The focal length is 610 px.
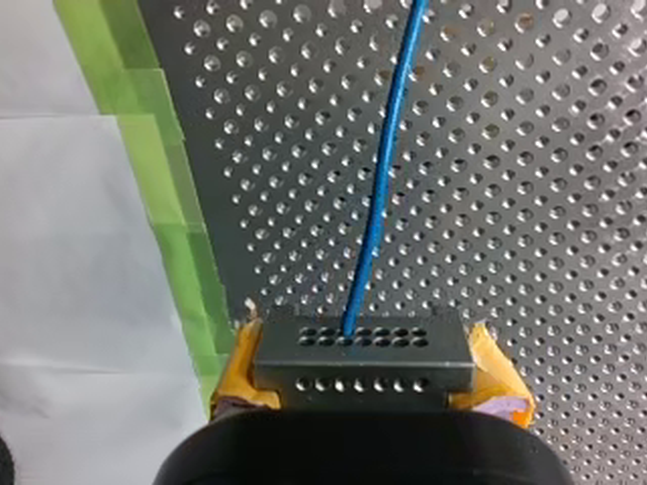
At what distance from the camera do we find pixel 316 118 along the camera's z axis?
37.9 cm

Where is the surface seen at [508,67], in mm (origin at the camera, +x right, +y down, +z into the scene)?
(105, -99, 344)

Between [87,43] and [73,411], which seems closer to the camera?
[87,43]

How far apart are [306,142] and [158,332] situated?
0.219m

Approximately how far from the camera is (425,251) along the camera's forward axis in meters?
0.419

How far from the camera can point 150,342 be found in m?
0.515

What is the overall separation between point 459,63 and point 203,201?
0.193 meters

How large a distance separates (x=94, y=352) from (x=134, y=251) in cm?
13.4

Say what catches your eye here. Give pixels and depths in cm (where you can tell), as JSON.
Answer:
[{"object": "perforated table", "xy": [579, 203], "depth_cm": 38.2}, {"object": "blue cable", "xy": [383, 170]}, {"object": "green tape", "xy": [166, 192], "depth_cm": 42.7}, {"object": "connector", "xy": [364, 358]}]

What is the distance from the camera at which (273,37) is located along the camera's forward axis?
35.6 centimetres

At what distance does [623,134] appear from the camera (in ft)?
1.161

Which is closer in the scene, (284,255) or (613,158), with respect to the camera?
(613,158)

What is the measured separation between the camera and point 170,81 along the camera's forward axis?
38.2 cm

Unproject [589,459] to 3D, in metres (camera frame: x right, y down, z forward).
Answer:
(0.230, 0.188, 0.512)

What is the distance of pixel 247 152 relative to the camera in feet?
1.311

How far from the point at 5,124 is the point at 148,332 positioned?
0.189 meters

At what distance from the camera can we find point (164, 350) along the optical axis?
51.7 cm

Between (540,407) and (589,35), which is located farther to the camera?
(540,407)
